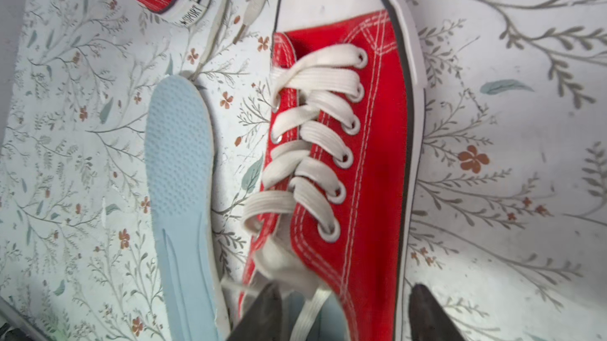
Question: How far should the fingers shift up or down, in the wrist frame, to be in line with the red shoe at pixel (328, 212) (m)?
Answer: Up by 0.018 m

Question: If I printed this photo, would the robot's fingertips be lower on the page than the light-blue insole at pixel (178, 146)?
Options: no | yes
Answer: yes

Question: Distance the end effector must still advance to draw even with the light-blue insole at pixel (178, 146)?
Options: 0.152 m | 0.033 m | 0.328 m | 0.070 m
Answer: 0.152 m

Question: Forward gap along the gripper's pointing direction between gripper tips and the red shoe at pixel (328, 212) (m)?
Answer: 0.022 m

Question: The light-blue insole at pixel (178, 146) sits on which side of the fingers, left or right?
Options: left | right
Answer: left

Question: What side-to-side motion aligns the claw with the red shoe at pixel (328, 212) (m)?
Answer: Left by 0.007 m

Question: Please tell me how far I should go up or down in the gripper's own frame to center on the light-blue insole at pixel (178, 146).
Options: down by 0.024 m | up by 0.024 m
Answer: down by 0.024 m

